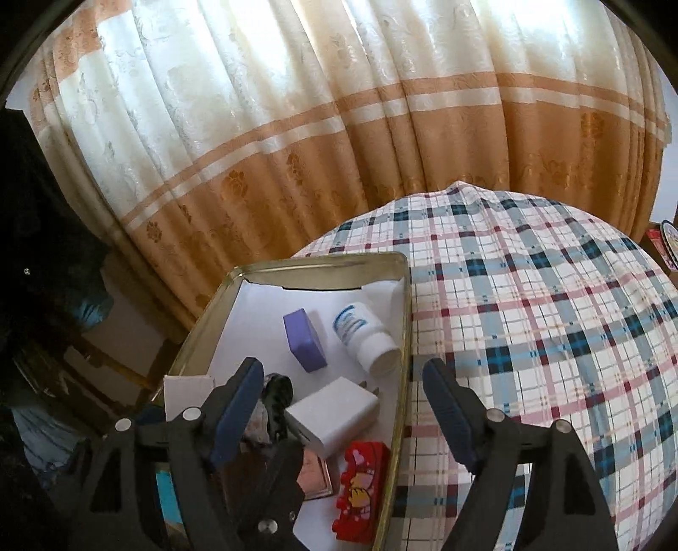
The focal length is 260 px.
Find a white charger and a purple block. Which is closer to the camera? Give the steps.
White charger: pixel (331, 418), depth ≈ 14.4 cm
Purple block: pixel (304, 346), depth ≈ 19.2 cm
Comparison: 14.4 < 19.2
Answer: white charger
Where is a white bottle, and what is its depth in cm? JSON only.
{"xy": [363, 334], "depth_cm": 18.8}
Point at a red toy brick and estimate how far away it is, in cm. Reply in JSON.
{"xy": [358, 486], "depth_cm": 11.2}
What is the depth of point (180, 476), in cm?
4.4
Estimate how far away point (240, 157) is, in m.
0.553
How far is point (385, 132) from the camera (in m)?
0.436
